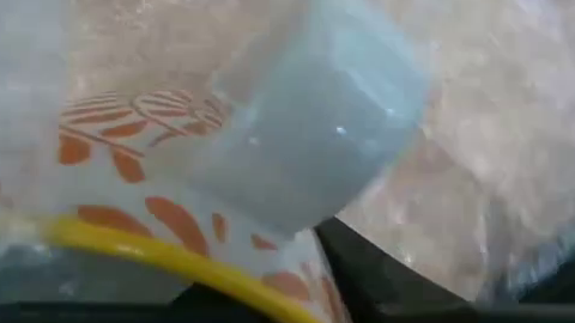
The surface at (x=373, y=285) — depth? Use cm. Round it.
Roughly 6 centimetres
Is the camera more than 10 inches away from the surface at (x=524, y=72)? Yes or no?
No
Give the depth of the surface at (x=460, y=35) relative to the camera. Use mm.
Roughly 147 millimetres
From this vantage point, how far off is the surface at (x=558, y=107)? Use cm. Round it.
Roughly 16 centimetres
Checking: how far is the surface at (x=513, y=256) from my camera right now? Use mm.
Roughly 162 millimetres
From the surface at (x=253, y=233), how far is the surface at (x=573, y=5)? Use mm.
Roughly 152 millimetres
